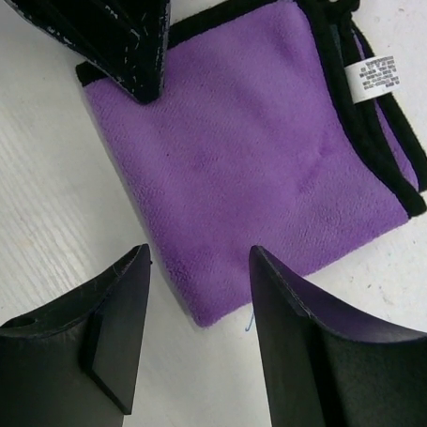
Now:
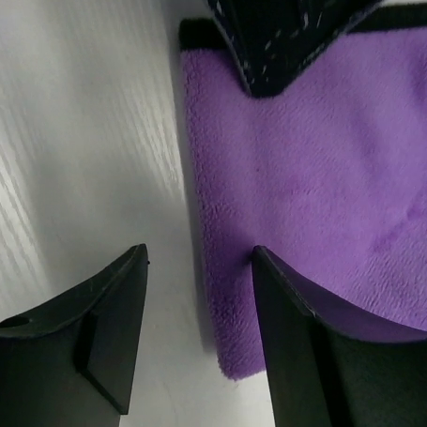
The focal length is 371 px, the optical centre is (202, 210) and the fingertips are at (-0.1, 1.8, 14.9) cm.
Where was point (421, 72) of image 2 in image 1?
[279, 38]
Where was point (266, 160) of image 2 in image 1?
[173, 145]
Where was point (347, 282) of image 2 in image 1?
[282, 223]
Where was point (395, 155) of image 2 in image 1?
[285, 108]
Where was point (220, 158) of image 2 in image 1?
[133, 154]
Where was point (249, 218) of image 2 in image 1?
[170, 192]
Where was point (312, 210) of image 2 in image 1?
[226, 172]
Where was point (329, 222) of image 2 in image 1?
[245, 178]
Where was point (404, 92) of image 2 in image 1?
[273, 58]
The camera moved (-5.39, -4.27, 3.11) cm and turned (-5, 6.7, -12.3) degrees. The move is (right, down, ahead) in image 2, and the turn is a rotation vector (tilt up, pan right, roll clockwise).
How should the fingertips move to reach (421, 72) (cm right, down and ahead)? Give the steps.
Match in image 1: (279, 38)
Lens distortion: small
Without the rotation = (279, 38) rotated by (5, -6.7, 12.3) degrees = (276, 18)
Parallax in x = 276 - 421 = -145 px
Pixels from centre = 276 - 202 = 74 px
Depth = (focal length * move right - pixels from centre * move ahead) / parallax = (371 * (-5.39) - 74 * 3.11) / (-145) = (-1999.69 - 230.14) / (-145) = -2229.83 / (-145) = 15.4 cm
Right of the camera = (x - centre x) * depth / focal length = (421 - 202) * 15.4 / 371 = 9.1 cm
Down from the camera = (y - centre y) * depth / focal length = (72 - 210) * 15.4 / 371 = -5.7 cm
Offset = (right, down, depth) - fingertips = (9.1, -5.7, 15.4) - (-0.1, 1.8, 14.9) = (9.2, -7.5, 0.5) cm
Would closing now pinch that exact spot? no
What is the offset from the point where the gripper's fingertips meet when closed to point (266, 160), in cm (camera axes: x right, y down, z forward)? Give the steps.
Match in image 1: (173, 145)
Lens distortion: small
Without the rotation = (173, 145) rotated by (5, -6.7, 12.3) degrees = (147, 100)
Parallax in x = 147 - 266 = -119 px
Pixels from centre = 147 - 202 = -55 px
Depth = (focal length * move right - pixels from centre * move ahead) / parallax = (371 * (-5.39) - (-55) * 3.11) / (-119) = (-1999.69 - (-171.05)) / (-119) = -1828.64 / (-119) = 15.4 cm
Right of the camera = (x - centre x) * depth / focal length = (266 - 202) * 15.4 / 371 = 2.7 cm
Down from the camera = (y - centre y) * depth / focal length = (160 - 210) * 15.4 / 371 = -2.1 cm
Offset = (right, down, depth) - fingertips = (2.7, -2.1, 15.4) - (-0.1, 1.8, 14.9) = (2.8, -3.9, 0.5) cm
Would closing now pinch that exact spot? no
